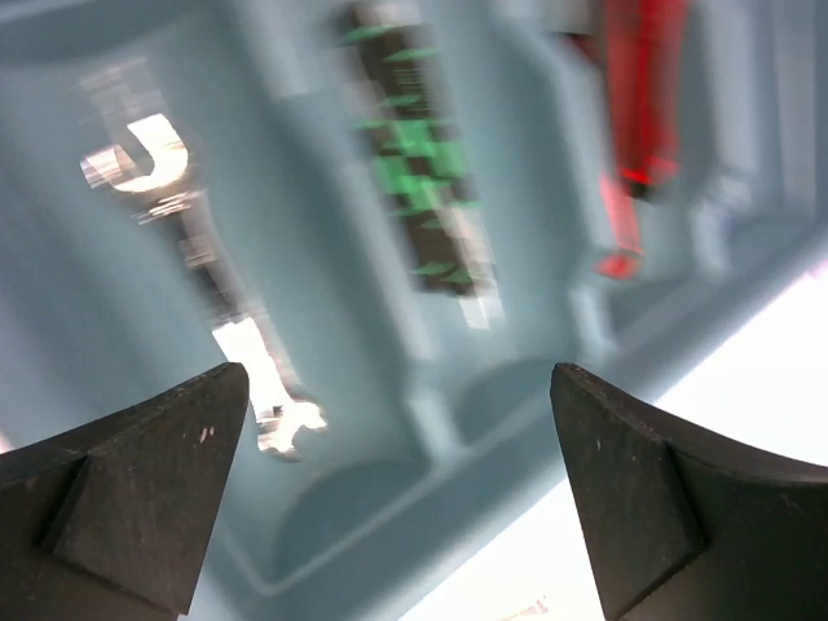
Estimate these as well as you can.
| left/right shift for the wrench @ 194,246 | Left by 99 mm |
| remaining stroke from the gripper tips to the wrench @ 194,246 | 94 mm |
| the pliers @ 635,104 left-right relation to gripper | Right |
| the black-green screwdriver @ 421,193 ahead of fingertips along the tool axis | 151 mm |
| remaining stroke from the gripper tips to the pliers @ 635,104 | 213 mm |
